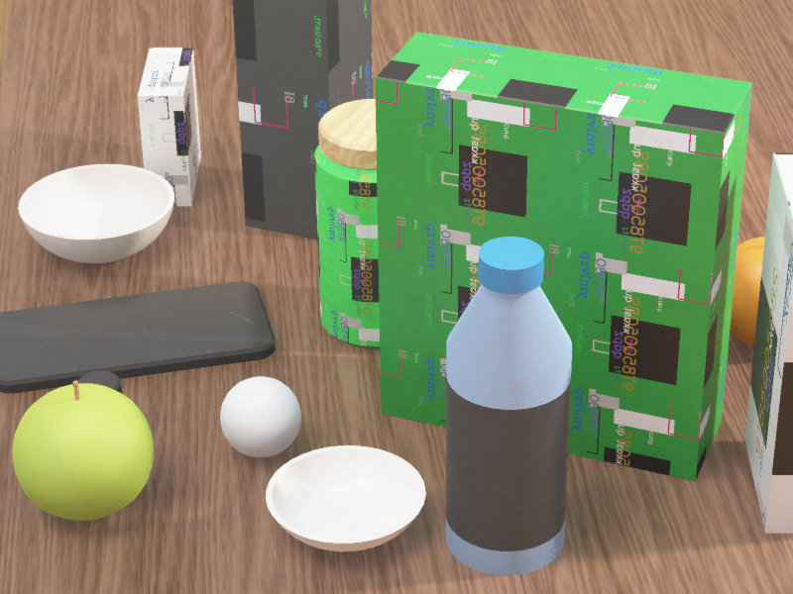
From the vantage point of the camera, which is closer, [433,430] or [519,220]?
[519,220]

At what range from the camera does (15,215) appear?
4.261 feet

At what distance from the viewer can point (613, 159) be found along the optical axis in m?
0.972

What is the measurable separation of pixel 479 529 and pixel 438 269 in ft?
0.470

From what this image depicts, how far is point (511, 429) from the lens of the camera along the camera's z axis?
94.3 cm

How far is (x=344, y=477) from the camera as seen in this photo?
1.044 metres

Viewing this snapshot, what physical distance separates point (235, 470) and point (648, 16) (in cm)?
64.0

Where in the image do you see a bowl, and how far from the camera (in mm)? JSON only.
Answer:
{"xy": [97, 211], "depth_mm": 1287}

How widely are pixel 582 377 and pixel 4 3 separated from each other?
220.9 cm

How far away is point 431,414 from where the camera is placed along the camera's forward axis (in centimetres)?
109.3

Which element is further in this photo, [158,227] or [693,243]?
[158,227]

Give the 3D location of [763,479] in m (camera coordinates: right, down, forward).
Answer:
(0.185, 0.092, 1.018)

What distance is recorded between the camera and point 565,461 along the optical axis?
0.977 metres

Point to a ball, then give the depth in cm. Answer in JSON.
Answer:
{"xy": [260, 417], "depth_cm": 104.7}

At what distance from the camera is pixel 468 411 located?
0.946 m

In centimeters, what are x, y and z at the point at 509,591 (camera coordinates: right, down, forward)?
(5.5, 14.3, 97.9)

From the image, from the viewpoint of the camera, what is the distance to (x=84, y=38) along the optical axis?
5.017 ft

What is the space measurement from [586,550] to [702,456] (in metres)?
0.094

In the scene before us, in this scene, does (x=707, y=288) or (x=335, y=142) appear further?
(x=335, y=142)
